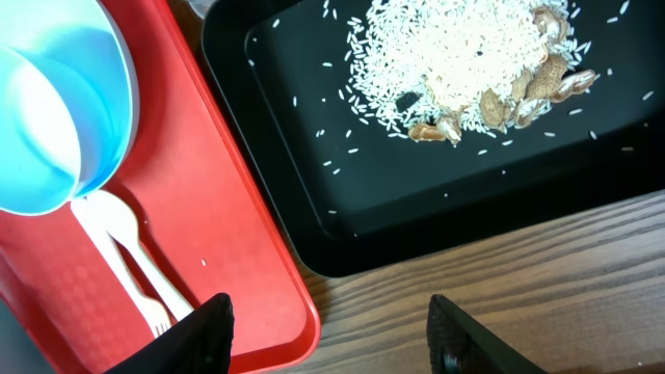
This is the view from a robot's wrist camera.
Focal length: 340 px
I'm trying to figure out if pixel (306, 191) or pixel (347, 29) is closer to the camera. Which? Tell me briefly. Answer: Closer: pixel (347, 29)
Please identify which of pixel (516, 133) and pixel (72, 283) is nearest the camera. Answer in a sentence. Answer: Pixel (516, 133) is in front.
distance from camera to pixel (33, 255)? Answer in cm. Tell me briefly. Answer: 32.0 cm or so.
